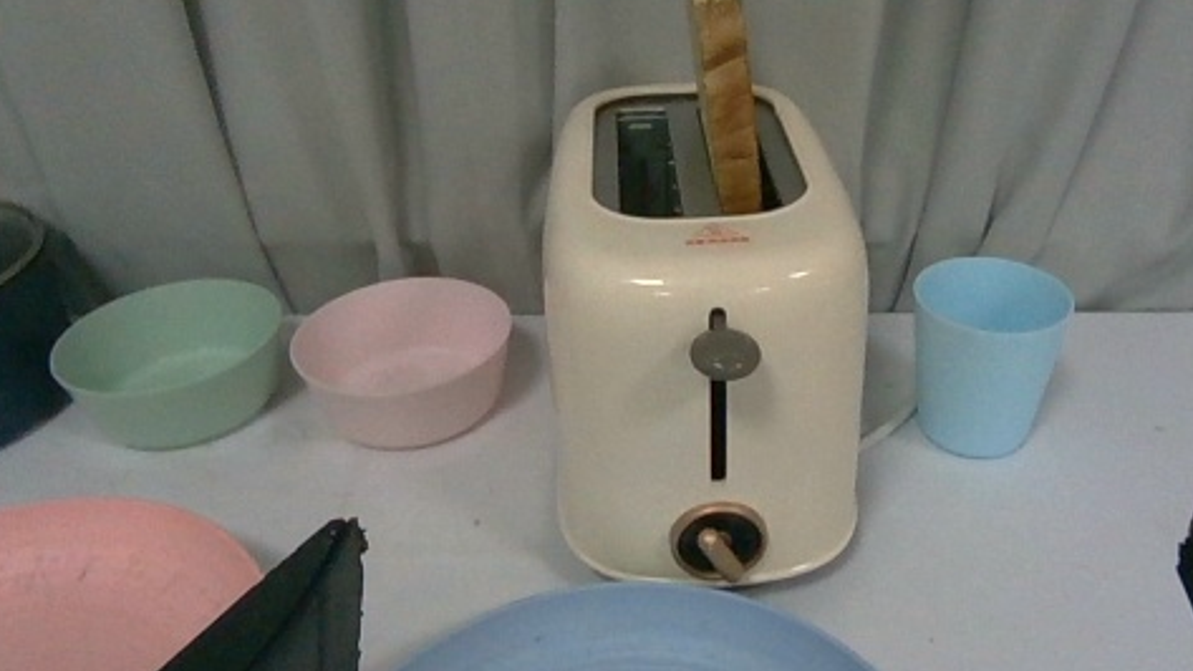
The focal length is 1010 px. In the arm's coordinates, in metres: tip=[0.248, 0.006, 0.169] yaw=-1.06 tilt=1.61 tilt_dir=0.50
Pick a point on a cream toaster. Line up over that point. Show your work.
Cream toaster: pixel (704, 326)
Spot straight below the gripper: below the image
Error right in the image ≈ 0.008 m
Error up in the image ≈ 0.235 m
Image right, in the arm's axes = (cos(yaw), sin(yaw)) = (cos(-1.06), sin(-1.06)) = (0.489, -0.872)
Image up, in the arm's axes = (-sin(yaw), cos(yaw)) = (0.872, 0.489)
Move = error right × image right + error up × image up = 0.008 × (0.489, -0.872) + 0.235 × (0.872, 0.489) = (0.209, 0.108) m
Goal = tip + move = (0.248, 0.006) + (0.209, 0.108) = (0.457, 0.114) m
Distance to move = √(0.209² + 0.108²) = 0.235 m
Lined up before moving (within 0.02 m)? 0.235 ≥ 0.02, so no
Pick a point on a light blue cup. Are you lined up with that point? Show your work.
Light blue cup: pixel (962, 402)
Spot straight below the gripper: below the image
Error right in the image ≈ 0.138 m
Error up in the image ≈ 0.333 m
Image right, in the arm's axes = (cos(yaw), sin(yaw)) = (cos(-1.06), sin(-1.06)) = (0.489, -0.872)
Image up, in the arm's axes = (-sin(yaw), cos(yaw)) = (0.872, 0.489)
Move = error right × image right + error up × image up = 0.138 × (0.489, -0.872) + 0.333 × (0.872, 0.489) = (0.358, 0.043) m
Goal = tip + move = (0.248, 0.006) + (0.358, 0.043) = (0.606, 0.049) m
Distance to move = √(0.358² + 0.043²) = 0.361 m
Lined up (within 0.02 m)? 0.361 ≥ 0.02, so no
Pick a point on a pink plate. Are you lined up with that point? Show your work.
Pink plate: pixel (3, 629)
Spot straight below the gripper: below the image
Error right in the image ≈ -0.286 m
Error up in the image ≈ 0.227 m
Image right, in the arm's axes = (cos(yaw), sin(yaw)) = (cos(-1.06), sin(-1.06)) = (0.489, -0.872)
Image up, in the arm's axes = (-sin(yaw), cos(yaw)) = (0.872, 0.489)
Move = error right × image right + error up × image up = -0.286 × (0.489, -0.872) + 0.227 × (0.872, 0.489) = (0.058, 0.360) m
Goal = tip + move = (0.248, 0.006) + (0.058, 0.360) = (0.306, 0.366) m
Distance to move = √(0.058² + 0.360²) = 0.365 m
Lined up (within 0.02 m)? 0.365 ≥ 0.02, so no
